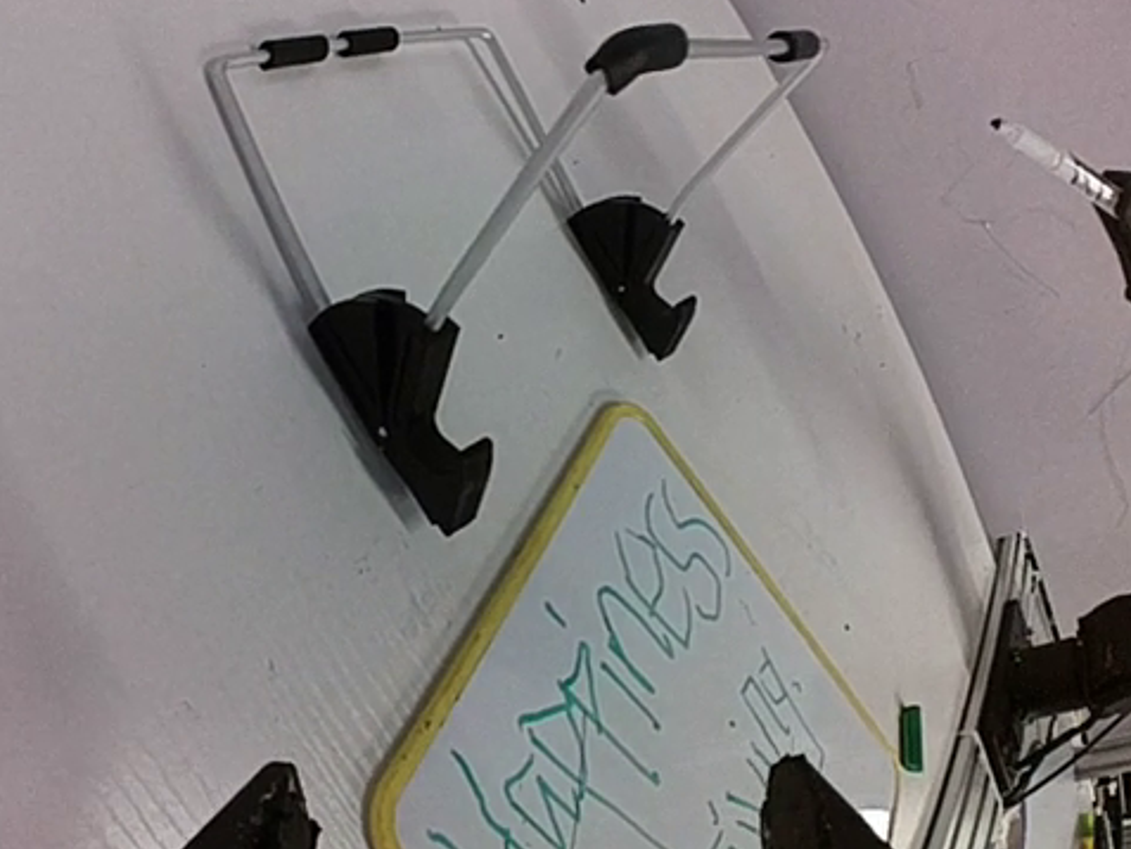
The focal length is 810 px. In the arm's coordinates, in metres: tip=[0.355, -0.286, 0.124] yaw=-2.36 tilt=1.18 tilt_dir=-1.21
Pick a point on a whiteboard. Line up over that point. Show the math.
Whiteboard: at (636, 475)
Where the gripper would land: (204, 794)
Offset right in the image: about 0.156 m
Offset up in the image: about 0.138 m
Image right, in the arm's axes = (cos(yaw), sin(yaw)) = (cos(-2.36), sin(-2.36)) = (-0.710, -0.704)
Image up, in the arm's axes = (-sin(yaw), cos(yaw)) = (0.704, -0.710)
Move = offset right * image right + offset up * image up = 0.156 * (-0.710, -0.704) + 0.138 * (0.704, -0.710) = (-0.014, -0.208) m
Target = tip + move = (0.355, -0.286) + (-0.014, -0.208) = (0.341, -0.494) m
Distance to move = sqrt((-0.014)^2 + (-0.208)^2) = 0.208 m
Lined up before the move (within 0.02 m)? 0.208 >= 0.02, so no
